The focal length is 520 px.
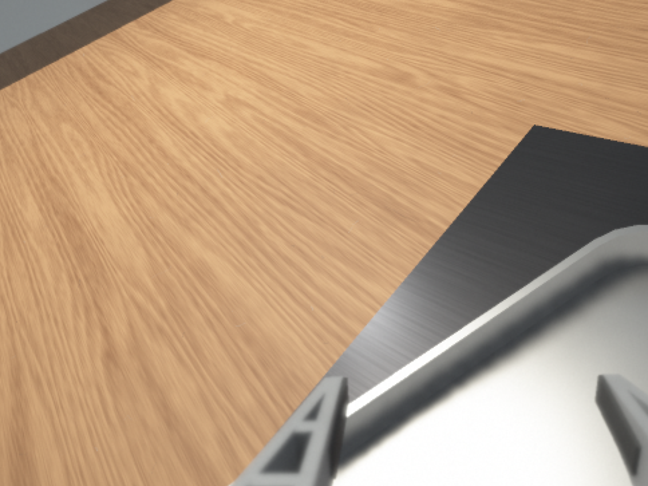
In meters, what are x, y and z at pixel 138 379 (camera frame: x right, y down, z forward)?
(-0.100, 0.075, 0.319)

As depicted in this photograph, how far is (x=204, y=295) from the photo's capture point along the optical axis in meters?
0.35

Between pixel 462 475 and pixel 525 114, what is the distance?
0.25 m

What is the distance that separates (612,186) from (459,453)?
0.17m

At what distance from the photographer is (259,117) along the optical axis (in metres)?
0.49

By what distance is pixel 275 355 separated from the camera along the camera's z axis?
291 mm

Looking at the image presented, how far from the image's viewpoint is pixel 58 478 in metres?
0.29

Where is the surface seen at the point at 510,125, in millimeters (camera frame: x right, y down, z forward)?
(130, -82, 345)

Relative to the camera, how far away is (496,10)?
46.9cm

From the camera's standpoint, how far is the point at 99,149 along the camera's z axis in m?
0.56

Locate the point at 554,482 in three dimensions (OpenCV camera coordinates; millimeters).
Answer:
(86, 90, 188)

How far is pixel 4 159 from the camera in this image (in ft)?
2.04

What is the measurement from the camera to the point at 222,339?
314 millimetres

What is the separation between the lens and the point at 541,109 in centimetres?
34.5
